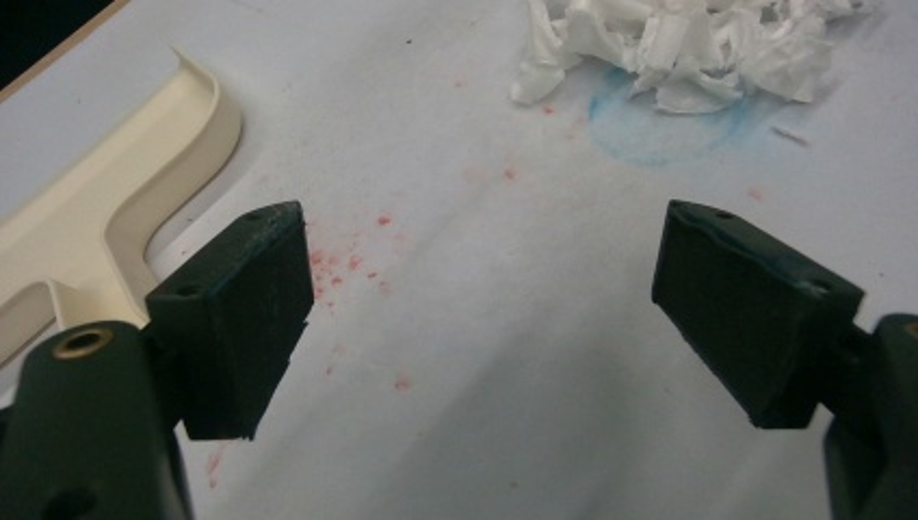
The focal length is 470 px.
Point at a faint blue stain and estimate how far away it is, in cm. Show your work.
Position in the image: (648, 137)
Opposite edges: (590, 108), (729, 142)
Apparent span = √((729 − 590)² + (142 − 108)²) = 143 px
Physical span ≈ 4.4 cm
Depth = focal length × physical span ÷ apparent span = 470 × 4.4 ÷ 143 = 14.5 cm
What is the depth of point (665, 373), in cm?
11.3
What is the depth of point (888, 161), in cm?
12.1
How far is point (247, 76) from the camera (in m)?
0.240
